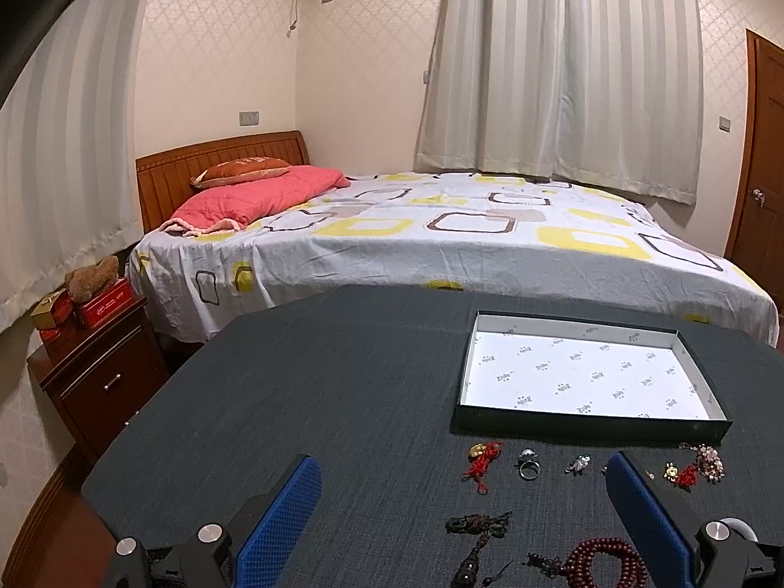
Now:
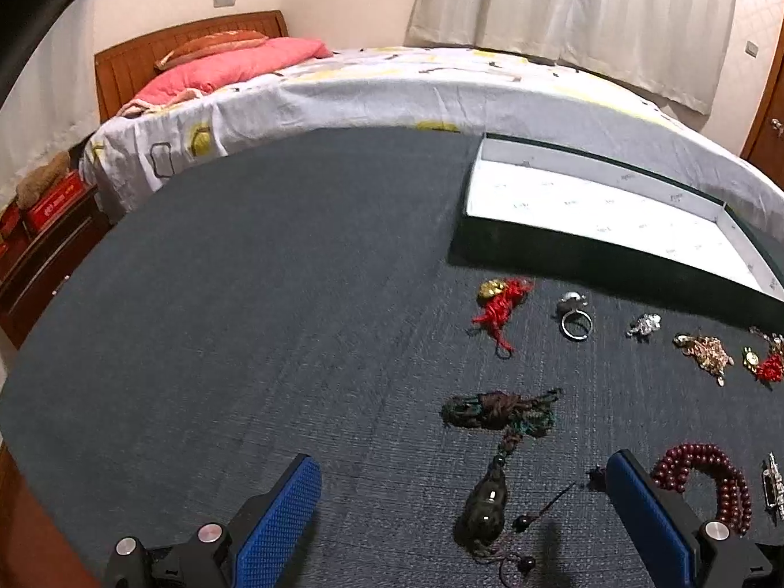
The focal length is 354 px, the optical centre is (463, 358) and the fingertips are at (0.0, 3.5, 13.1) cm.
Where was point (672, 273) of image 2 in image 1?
[607, 425]
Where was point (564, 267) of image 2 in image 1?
[526, 429]
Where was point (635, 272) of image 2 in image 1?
[578, 429]
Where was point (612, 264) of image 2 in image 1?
[561, 426]
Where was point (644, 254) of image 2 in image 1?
[586, 416]
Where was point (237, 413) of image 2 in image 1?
[327, 525]
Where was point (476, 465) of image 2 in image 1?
[463, 553]
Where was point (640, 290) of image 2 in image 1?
[583, 436]
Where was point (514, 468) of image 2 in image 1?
[484, 554]
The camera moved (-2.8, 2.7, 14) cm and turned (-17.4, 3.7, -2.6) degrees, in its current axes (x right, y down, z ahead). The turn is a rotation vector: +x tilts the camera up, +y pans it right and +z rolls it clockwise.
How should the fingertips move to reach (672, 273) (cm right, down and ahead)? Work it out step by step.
In image 1: (607, 425)
Lens distortion: too large to triangulate
Depth ≈ 21.3 cm
Right of the camera ≈ 14.7 cm
Down from the camera ≈ -6.0 cm
Offset = (right, down, depth) − fingertips = (14.7, -6.0, 21.3) − (0.0, 3.5, 13.1) = (14.7, -9.5, 8.2) cm
Between the fingers? no
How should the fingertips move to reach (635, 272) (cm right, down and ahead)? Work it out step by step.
In image 1: (578, 429)
Lens distortion: too large to triangulate
Depth ≈ 21.9 cm
Right of the camera ≈ 11.8 cm
Down from the camera ≈ -5.9 cm
Offset = (right, down, depth) − fingertips = (11.8, -5.9, 21.9) − (0.0, 3.5, 13.1) = (11.8, -9.4, 8.8) cm
Between the fingers? no
